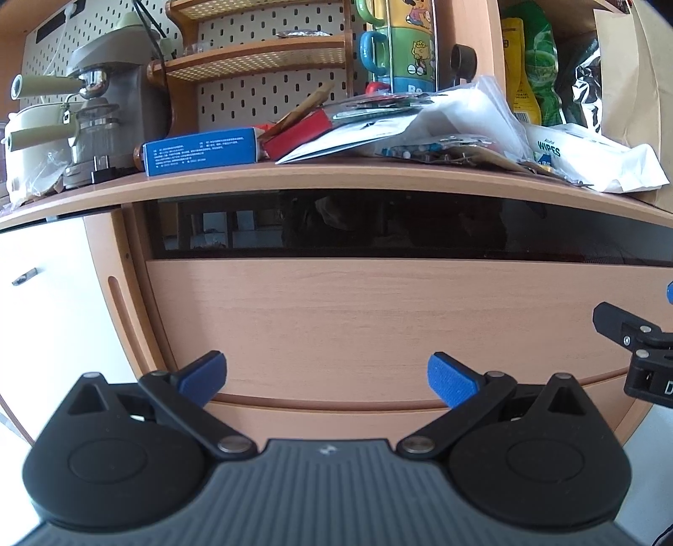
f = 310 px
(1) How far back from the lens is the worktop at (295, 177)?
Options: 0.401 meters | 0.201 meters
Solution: 0.201 meters
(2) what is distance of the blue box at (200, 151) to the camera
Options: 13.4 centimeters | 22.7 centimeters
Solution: 22.7 centimeters
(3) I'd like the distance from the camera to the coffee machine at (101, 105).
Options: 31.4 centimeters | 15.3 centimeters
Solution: 31.4 centimeters
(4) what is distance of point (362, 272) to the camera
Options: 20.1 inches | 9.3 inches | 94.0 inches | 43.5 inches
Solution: 9.3 inches
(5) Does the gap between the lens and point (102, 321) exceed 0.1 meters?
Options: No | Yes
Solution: Yes
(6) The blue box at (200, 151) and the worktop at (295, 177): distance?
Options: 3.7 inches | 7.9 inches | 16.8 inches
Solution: 3.7 inches
